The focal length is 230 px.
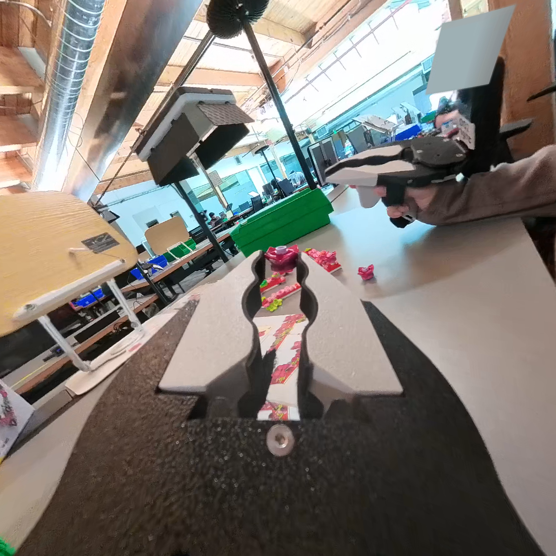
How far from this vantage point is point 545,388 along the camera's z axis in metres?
0.124

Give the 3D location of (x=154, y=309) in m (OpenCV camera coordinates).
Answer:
(-1.161, 0.301, 2.192)

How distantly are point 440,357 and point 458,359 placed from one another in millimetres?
11

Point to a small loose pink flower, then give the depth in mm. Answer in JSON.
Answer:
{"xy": [366, 272], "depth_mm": 299}

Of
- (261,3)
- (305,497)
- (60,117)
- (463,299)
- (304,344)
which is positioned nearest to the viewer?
(305,497)

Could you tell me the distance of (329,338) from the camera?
0.078m

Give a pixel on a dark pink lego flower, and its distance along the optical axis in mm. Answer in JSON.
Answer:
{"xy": [283, 262], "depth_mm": 135}

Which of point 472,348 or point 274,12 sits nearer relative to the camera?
point 472,348

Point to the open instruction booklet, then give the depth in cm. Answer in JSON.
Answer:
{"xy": [283, 334], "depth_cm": 27.8}

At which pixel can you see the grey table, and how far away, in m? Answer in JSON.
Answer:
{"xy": [436, 301], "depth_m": 0.215}

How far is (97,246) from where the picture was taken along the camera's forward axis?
20.95 inches

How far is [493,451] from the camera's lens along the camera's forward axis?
0.113m

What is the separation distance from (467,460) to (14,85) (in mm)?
4291

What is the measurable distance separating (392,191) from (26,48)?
172.47 inches

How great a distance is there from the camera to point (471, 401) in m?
0.135

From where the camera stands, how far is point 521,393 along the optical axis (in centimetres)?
12.7

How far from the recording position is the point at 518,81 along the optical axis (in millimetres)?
1092

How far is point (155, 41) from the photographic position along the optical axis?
2.096 meters

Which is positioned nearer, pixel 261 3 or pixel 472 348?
pixel 472 348

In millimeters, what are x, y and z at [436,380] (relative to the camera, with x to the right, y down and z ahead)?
(45, 29, 66)

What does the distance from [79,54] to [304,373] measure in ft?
10.570
